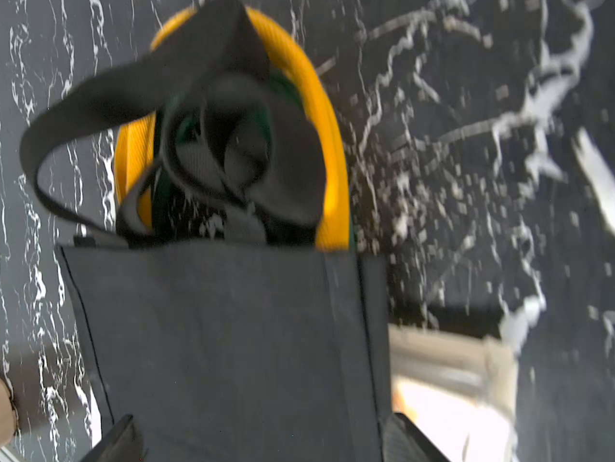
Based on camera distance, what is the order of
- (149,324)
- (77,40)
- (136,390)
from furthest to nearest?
1. (77,40)
2. (136,390)
3. (149,324)

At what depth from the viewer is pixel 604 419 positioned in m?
0.160

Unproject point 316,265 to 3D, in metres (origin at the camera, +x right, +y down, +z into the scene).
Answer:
(0.003, 0.015, 0.147)

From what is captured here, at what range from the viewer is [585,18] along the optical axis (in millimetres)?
152

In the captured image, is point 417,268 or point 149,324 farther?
point 149,324

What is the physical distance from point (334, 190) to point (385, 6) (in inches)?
3.90

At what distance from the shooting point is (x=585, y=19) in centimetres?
15.2

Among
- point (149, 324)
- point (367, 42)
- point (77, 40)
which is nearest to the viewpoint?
point (367, 42)

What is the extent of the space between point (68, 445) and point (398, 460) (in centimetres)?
47.5

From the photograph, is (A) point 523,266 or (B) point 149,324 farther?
(B) point 149,324

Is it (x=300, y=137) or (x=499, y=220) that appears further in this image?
(x=499, y=220)

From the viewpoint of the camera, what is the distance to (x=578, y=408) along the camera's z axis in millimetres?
163

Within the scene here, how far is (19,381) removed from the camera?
41.7 centimetres

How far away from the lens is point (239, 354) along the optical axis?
0.185 m

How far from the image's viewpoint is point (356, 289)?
0.142 meters

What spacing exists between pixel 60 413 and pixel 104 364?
0.753 ft

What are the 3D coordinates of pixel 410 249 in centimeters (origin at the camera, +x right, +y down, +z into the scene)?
(5.4, 1.0, 18.5)

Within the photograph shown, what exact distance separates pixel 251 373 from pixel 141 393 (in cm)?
12.1

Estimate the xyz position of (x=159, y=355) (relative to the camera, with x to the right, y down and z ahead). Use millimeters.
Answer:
(-108, 84, 218)

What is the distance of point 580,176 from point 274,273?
0.454 feet

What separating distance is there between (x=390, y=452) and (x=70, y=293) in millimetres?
250

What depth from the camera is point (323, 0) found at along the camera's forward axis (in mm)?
192

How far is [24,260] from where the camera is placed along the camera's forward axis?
1.225 ft
